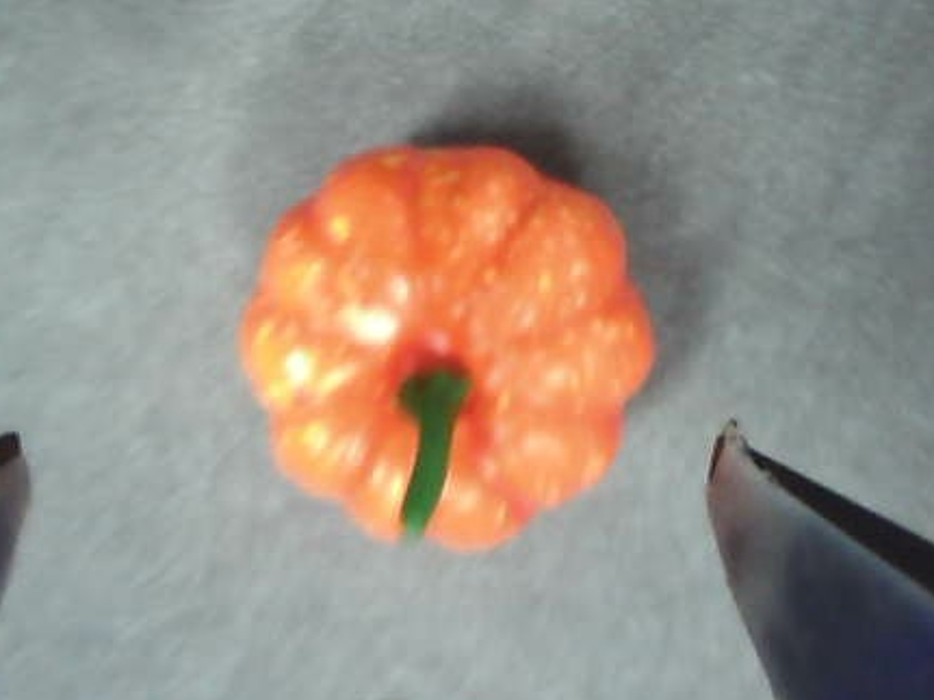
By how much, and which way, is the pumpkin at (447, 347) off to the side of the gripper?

For the pumpkin at (447, 347): 1.4 cm right.

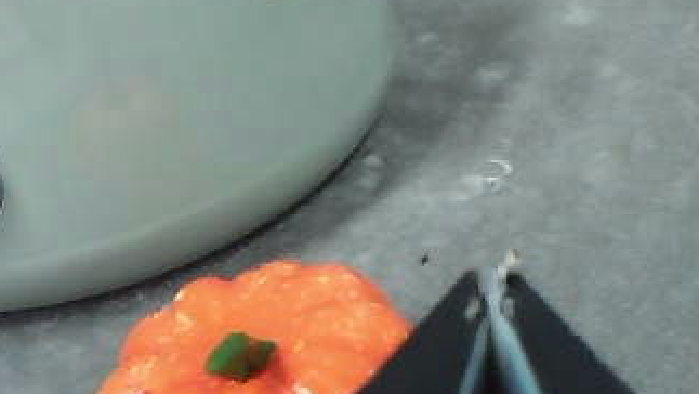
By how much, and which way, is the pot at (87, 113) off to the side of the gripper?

For the pot at (87, 113): 11.7 cm left.

